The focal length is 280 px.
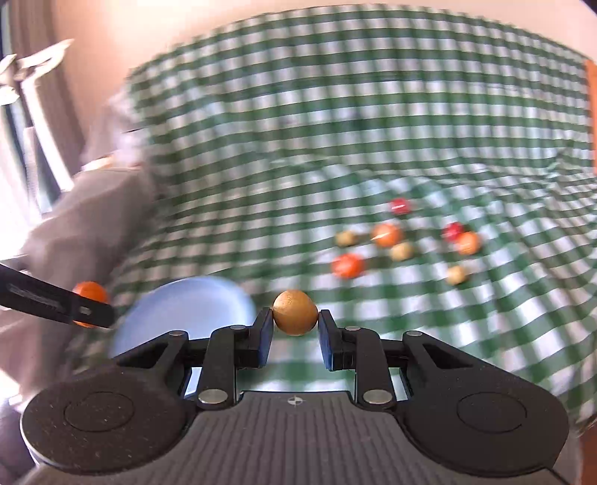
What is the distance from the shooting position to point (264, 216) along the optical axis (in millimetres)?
556

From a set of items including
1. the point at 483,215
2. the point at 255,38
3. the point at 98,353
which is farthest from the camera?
the point at 255,38

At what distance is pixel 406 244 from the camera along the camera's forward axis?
0.403 metres

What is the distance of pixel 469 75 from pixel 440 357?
0.746 meters

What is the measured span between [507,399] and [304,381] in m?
0.263

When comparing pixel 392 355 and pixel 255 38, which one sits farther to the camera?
pixel 255 38

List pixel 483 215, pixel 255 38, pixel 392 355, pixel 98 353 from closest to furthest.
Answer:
pixel 392 355 < pixel 98 353 < pixel 483 215 < pixel 255 38

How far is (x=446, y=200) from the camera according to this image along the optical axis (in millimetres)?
476

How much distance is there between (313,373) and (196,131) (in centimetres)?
60.7

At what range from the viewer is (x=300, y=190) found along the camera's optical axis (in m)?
0.589

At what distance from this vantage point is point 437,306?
1.071 feet

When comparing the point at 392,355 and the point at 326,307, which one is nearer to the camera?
the point at 392,355

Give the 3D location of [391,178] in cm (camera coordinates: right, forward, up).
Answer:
(19.4, 53.3, 14.5)

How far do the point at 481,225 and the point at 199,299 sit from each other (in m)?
0.482

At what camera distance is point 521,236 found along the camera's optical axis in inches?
14.85

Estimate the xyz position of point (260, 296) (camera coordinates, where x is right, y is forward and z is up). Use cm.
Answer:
(-5.2, 39.3, -6.6)

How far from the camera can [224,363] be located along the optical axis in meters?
0.073

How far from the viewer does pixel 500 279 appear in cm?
32.7

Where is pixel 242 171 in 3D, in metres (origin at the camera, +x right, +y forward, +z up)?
(-0.127, 0.634, 0.186)

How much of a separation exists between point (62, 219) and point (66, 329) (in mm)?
198

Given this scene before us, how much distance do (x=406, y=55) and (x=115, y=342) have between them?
2.716 ft

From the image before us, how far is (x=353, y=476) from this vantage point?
0.035 meters
